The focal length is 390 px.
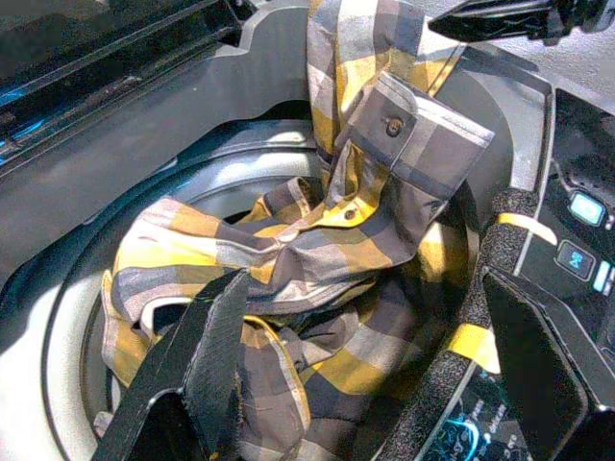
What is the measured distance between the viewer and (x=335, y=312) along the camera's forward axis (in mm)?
347

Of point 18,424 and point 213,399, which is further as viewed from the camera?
point 18,424

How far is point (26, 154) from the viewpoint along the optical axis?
0.252 metres

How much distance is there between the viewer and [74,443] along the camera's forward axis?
0.898 feet

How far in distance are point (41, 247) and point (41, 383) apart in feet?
0.344

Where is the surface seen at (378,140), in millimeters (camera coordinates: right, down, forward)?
(50, -67, 291)

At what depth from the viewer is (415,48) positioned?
31.1 cm

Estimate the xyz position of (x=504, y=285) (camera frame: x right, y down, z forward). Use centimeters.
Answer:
(4.8, 1.4, 9.5)

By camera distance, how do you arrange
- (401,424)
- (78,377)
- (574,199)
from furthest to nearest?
(78,377) > (574,199) > (401,424)

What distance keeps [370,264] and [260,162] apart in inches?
8.44

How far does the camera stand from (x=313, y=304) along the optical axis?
0.952ft

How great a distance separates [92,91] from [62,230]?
0.105 metres

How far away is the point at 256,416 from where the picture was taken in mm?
234

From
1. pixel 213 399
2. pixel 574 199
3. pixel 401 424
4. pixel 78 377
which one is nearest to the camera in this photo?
pixel 213 399

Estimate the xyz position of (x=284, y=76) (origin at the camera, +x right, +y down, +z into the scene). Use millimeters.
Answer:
(-26, -150, 377)

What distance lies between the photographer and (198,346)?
0.075 m

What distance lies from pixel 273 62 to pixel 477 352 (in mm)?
306

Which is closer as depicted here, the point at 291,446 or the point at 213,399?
the point at 213,399

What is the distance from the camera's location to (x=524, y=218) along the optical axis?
21.6 centimetres

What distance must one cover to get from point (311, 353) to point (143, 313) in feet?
0.537

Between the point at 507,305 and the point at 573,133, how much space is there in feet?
0.761

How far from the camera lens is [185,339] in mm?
77
